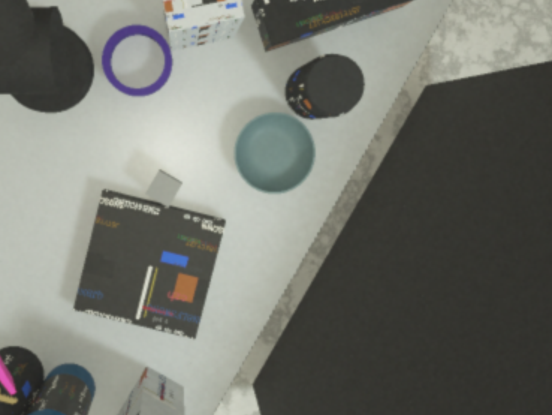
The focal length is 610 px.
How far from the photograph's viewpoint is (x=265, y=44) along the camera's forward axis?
844 millimetres

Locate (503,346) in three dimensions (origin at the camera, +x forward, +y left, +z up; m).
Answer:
(0.877, -0.302, -0.186)

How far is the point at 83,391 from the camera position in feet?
2.694

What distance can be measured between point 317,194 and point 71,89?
380mm

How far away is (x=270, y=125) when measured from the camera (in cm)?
87.2

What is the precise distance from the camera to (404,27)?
2.930ft

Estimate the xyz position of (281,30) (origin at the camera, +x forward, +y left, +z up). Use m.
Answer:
(0.803, -0.008, 0.233)

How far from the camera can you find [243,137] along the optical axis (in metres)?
0.859

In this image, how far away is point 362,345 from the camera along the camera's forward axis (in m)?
1.259

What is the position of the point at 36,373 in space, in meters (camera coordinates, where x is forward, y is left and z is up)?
(0.839, 0.337, -0.234)

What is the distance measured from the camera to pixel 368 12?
2.681 feet

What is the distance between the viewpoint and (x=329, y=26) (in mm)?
811

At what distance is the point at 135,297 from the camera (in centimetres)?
85.6
